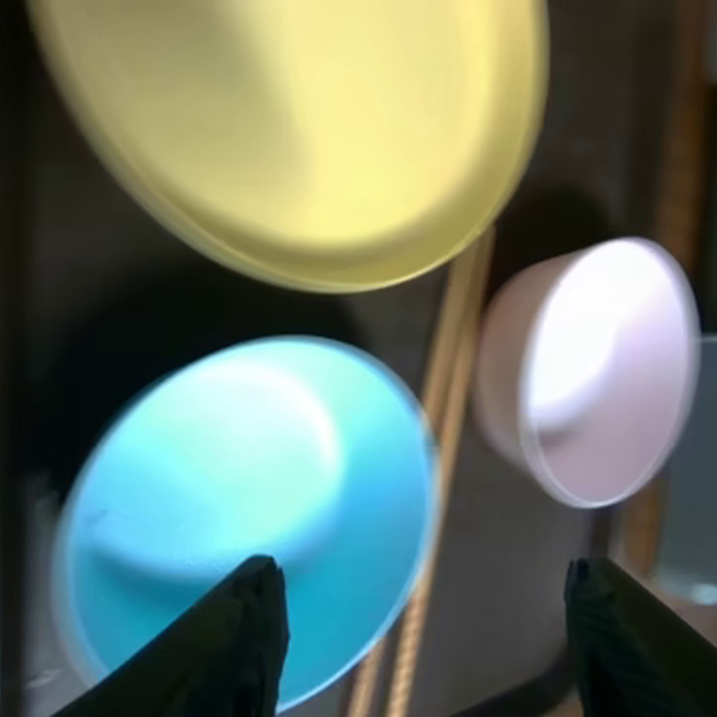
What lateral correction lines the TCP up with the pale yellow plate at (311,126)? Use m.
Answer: Left 0.039 m.
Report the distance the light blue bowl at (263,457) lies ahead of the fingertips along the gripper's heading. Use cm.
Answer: 12.8 cm.
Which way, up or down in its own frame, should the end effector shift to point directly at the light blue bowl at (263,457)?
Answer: Down.
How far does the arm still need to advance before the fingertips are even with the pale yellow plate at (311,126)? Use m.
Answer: 0.177 m.
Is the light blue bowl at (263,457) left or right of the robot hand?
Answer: Left.
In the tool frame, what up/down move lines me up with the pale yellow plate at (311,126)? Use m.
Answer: Up 0.045 m.
